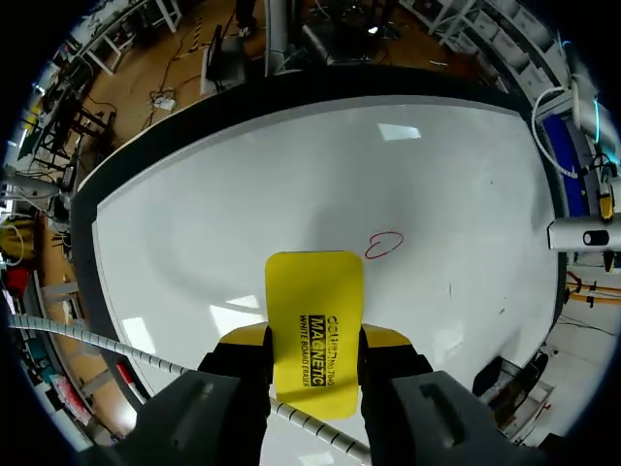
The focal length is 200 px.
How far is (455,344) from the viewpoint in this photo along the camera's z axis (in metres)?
0.195

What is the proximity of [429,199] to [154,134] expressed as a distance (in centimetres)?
34.8

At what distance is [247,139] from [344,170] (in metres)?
0.105

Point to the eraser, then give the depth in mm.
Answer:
(312, 331), 90 mm

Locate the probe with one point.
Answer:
(582, 234)

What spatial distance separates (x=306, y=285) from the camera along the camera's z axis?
9.4 cm

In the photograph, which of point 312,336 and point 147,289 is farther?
point 147,289

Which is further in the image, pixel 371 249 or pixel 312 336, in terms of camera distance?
pixel 371 249

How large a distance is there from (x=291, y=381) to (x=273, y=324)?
3.3cm

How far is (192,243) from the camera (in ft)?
0.591

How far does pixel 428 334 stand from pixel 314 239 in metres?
0.172

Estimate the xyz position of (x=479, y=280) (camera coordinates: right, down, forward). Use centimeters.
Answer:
(21.3, 5.5, 19.9)

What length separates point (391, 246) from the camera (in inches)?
7.55

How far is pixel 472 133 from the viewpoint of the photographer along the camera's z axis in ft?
0.671

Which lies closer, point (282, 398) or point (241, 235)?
point (282, 398)

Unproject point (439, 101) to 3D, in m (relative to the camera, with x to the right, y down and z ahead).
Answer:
(0.175, -0.193, 0.202)

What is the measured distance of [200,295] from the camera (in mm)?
179

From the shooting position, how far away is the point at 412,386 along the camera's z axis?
0.151 feet

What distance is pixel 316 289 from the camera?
0.306 feet
